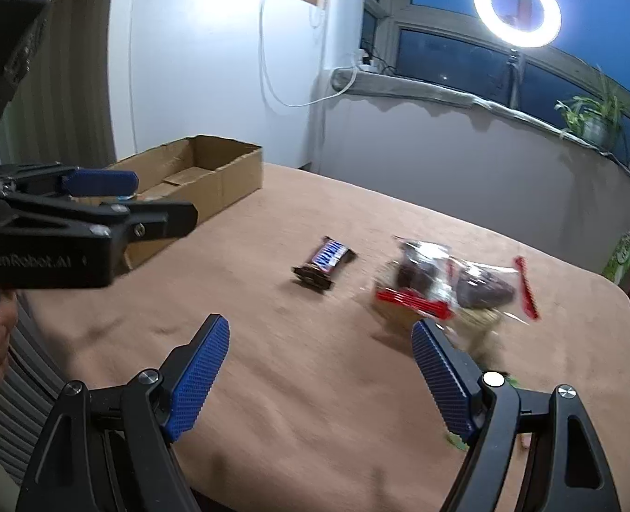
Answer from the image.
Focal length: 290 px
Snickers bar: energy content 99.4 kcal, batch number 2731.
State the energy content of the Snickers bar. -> The energy content of the Snickers bar is 99.4 kcal.
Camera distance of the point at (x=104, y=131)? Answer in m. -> 0.318m
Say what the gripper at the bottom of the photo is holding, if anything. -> Nothing, it appears to be empty.
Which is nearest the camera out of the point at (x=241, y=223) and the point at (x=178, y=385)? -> The point at (x=178, y=385)
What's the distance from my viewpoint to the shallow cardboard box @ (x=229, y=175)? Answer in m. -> 0.341m
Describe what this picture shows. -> A robot gripper with blue ridged finger pads is open over a table covered in brown material, with a small Snickers bar, some clear-and-red packages and an open box on it, while another robot arm reaches in from the left.
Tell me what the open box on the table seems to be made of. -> The open box seems to be made of brown cardboard.
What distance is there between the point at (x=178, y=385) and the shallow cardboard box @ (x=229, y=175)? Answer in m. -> 0.313m
